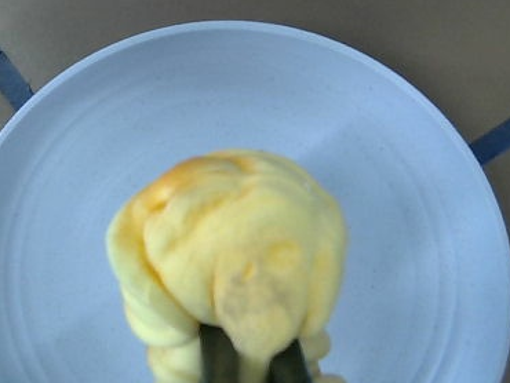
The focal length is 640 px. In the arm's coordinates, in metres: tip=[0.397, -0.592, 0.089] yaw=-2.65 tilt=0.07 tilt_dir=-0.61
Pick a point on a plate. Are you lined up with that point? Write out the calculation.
Plate: at (59, 212)
Spot straight below the gripper: (238, 264)
Offset right in the picture ≈ -0.067 m
Offset up in the picture ≈ 0.022 m
Picture right, in the arm's axes = (cos(yaw), sin(yaw)) = (cos(-2.65), sin(-2.65)) = (-0.882, -0.472)
Picture up, in the arm's axes = (-sin(yaw), cos(yaw)) = (0.472, -0.882)
Move = offset right * picture right + offset up * picture up = -0.067 * (-0.882, -0.472) + 0.022 * (0.472, -0.882) = (0.069, 0.012) m
New position = tip + move = (0.397, -0.592) + (0.069, 0.012) = (0.466, -0.580) m
Length of the move = sqrt(0.069^2 + 0.012^2) = 0.070 m
Lined up (within 0.02 m)? 0.070 >= 0.02, so no
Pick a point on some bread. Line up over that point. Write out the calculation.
Bread: at (226, 239)
Spot straight below the gripper: (238, 264)
Offset right in the picture ≈ -0.004 m
Offset up in the picture ≈ 0.031 m
Picture right, in the arm's axes = (cos(yaw), sin(yaw)) = (cos(-2.65), sin(-2.65)) = (-0.882, -0.472)
Picture up, in the arm's axes = (-sin(yaw), cos(yaw)) = (0.472, -0.882)
Move = offset right * picture right + offset up * picture up = -0.004 * (-0.882, -0.472) + 0.031 * (0.472, -0.882) = (0.018, -0.025) m
New position = tip + move = (0.397, -0.592) + (0.018, -0.025) = (0.415, -0.617) m
Length of the move = sqrt(0.018^2 + (-0.025)^2) = 0.031 m
Lined up before the move (within 0.02 m)? 0.031 >= 0.02, so no
